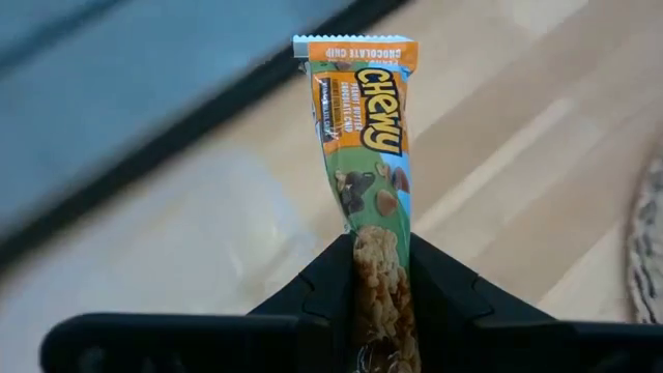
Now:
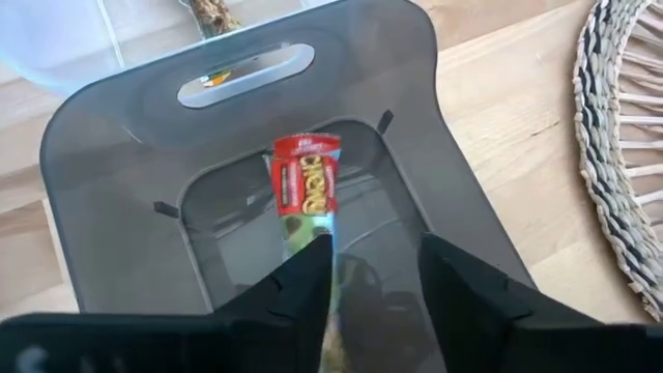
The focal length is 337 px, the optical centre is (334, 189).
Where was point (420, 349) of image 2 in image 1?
out of view
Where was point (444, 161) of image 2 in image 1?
out of view
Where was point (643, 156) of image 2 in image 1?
out of view
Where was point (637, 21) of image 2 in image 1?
out of view
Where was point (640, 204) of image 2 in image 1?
out of view
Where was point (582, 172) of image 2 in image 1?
out of view
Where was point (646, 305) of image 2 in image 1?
out of view
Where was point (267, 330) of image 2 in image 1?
on the gripper
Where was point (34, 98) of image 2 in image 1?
out of view
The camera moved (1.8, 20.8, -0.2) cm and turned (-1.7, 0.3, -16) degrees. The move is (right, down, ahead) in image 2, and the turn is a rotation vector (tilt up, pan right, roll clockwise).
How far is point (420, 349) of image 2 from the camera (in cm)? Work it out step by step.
Same point in image 1: out of view, so can't triangulate
Depth ≈ 17.8 cm
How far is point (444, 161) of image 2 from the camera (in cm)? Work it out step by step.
Same point in image 1: out of view, so can't triangulate
Depth ≈ 21.2 cm
